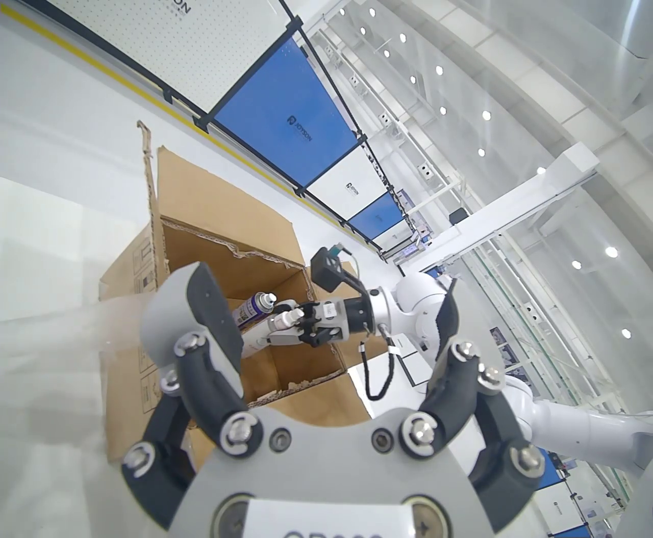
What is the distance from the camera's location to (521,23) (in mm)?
3639

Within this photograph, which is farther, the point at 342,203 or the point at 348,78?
the point at 348,78

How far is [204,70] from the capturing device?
5.887 feet

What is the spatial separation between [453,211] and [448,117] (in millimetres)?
2372

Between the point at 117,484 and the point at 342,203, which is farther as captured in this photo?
the point at 342,203

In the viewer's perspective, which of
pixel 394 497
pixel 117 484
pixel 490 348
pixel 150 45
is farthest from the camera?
pixel 150 45

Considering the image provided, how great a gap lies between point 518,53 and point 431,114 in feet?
7.917

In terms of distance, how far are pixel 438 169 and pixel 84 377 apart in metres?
7.417

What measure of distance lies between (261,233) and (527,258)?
7.473 metres

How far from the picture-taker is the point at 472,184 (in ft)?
19.309

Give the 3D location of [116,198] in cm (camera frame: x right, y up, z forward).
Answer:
(-102.6, 33.7, 111.4)

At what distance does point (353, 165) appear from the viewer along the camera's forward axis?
3.477 meters

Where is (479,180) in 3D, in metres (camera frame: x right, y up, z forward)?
(3.606, 2.177, 5.823)

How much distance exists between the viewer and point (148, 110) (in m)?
1.617

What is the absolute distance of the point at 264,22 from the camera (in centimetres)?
169.8

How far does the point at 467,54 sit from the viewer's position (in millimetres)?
4600

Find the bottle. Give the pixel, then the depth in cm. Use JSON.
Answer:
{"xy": [282, 321], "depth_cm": 36.8}

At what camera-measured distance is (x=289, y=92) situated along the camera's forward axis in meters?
2.225
